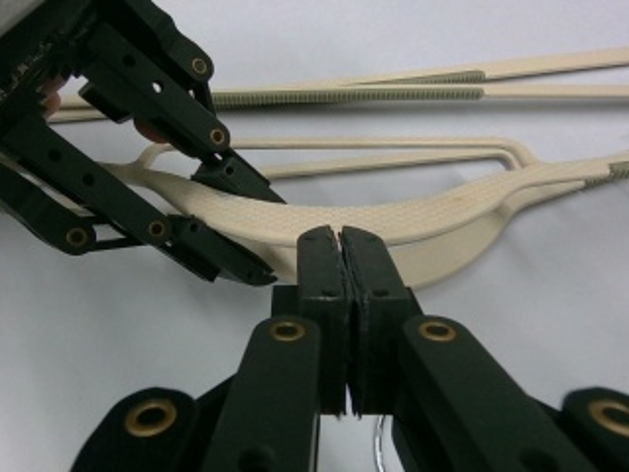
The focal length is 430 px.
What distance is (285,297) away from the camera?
0.277 feet

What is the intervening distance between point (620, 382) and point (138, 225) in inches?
6.96

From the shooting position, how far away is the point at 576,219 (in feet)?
0.63

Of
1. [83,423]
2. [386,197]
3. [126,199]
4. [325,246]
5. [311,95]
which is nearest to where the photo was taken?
[325,246]

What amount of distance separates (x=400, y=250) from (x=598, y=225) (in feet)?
0.29

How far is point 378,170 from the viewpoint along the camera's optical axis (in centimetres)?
20.7

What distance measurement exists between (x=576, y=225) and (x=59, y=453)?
0.23 m

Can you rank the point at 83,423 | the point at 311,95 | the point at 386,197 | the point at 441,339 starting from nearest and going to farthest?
the point at 441,339 → the point at 83,423 → the point at 386,197 → the point at 311,95

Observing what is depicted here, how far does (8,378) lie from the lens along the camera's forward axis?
0.535 feet

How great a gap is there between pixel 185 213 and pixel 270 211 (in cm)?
3.2

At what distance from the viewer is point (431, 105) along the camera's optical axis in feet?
0.74

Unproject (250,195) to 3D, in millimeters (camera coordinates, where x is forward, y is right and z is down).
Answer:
(145, -22, -14)

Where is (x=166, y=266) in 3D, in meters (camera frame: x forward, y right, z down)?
(0.185, -0.065, 0.013)

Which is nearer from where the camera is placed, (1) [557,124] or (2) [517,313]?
(2) [517,313]

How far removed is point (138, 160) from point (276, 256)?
0.11 meters

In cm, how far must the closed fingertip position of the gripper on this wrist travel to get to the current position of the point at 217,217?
3.6

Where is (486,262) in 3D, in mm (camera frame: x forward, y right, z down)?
(183, 73, 11)

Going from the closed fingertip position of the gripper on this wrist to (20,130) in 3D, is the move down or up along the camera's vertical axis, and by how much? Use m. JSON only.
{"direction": "up", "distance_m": 0.033}

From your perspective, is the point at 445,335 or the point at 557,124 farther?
the point at 557,124

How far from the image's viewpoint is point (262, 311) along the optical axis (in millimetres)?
175

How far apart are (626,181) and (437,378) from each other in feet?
0.64

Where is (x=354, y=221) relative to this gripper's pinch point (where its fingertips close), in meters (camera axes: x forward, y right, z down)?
(0.005, 0.006, -0.010)

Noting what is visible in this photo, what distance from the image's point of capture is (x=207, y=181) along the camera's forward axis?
0.465 feet

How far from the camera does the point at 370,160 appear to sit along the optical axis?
0.21 metres

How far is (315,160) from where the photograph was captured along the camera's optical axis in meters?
0.21

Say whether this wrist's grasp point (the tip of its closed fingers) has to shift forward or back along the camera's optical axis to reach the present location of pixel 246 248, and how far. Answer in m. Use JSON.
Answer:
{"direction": "forward", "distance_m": 0.027}

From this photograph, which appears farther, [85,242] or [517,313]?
[517,313]
